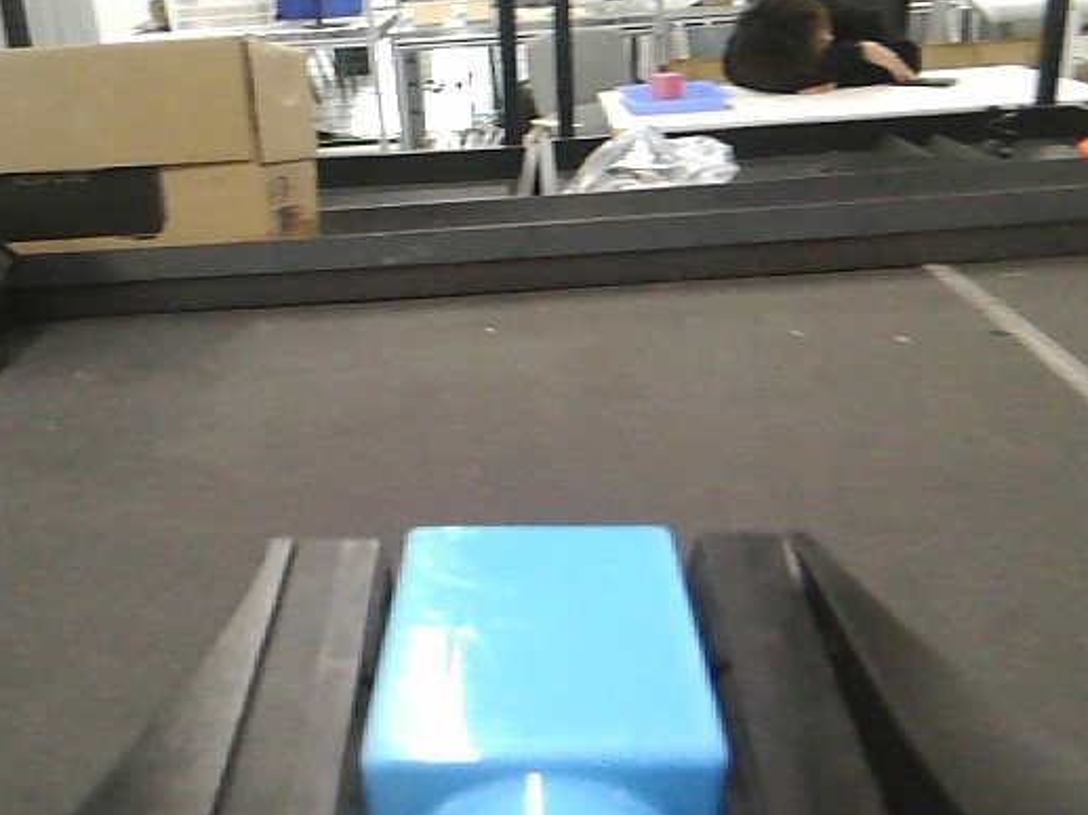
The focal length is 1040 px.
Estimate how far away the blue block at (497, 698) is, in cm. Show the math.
Actual span ≈ 2.8 cm
Endpoints: (371, 698), (714, 698)
Span in the image = 714 - 371 = 343 px
Depth = focal length · actual span / span in the image = 1040 · 2.8 / 343 = 8.5 cm
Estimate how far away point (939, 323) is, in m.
0.973
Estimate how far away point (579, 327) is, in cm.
102.2
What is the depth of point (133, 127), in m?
1.100
